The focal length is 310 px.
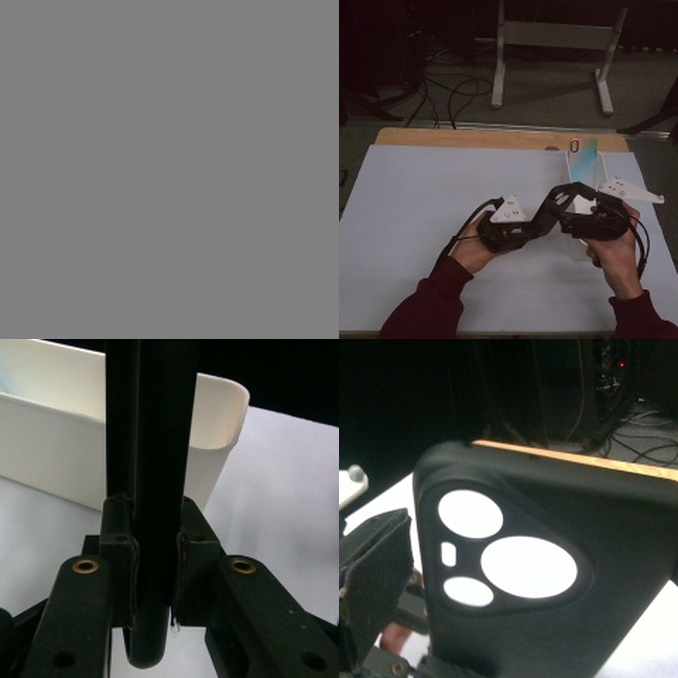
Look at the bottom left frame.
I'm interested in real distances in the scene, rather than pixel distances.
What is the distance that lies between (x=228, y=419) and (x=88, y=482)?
122mm

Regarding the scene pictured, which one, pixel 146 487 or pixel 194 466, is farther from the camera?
pixel 194 466

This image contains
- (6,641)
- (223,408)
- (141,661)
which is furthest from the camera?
(223,408)

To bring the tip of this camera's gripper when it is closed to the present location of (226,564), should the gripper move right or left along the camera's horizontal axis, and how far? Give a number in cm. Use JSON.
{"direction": "right", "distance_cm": 2.4}

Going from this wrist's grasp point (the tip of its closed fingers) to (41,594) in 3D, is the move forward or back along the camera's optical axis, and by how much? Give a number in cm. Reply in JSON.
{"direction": "forward", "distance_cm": 9.0}

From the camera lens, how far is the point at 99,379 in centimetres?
26.7

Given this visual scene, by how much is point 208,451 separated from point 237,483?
139mm

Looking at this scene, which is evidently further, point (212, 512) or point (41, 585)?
point (212, 512)

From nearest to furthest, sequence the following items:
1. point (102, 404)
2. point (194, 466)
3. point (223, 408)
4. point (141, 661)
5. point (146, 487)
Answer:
point (146, 487)
point (141, 661)
point (194, 466)
point (223, 408)
point (102, 404)

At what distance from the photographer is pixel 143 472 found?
0.072 metres

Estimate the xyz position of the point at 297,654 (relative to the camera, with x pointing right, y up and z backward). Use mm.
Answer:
(21, -24, -54)

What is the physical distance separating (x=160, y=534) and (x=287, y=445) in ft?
1.094

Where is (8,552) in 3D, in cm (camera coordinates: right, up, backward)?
(-12.3, -3.4, -22.0)

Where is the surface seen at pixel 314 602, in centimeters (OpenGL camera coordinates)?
(10.3, -6.8, -24.2)

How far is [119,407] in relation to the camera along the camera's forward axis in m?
0.102

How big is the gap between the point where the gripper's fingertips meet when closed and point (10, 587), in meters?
0.144

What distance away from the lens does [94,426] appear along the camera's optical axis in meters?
0.191

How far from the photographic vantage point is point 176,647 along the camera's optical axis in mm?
200

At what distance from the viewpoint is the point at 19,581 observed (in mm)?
206

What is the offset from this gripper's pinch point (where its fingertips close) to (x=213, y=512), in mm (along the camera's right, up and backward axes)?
(48, 4, -172)

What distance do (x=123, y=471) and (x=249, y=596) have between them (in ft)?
0.227

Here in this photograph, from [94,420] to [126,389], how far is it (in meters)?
0.097

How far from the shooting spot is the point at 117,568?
78mm

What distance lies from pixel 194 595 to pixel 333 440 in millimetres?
375

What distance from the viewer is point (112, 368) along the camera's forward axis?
3.80 inches

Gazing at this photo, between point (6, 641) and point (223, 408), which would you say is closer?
point (6, 641)

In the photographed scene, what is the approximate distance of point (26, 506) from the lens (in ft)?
0.825
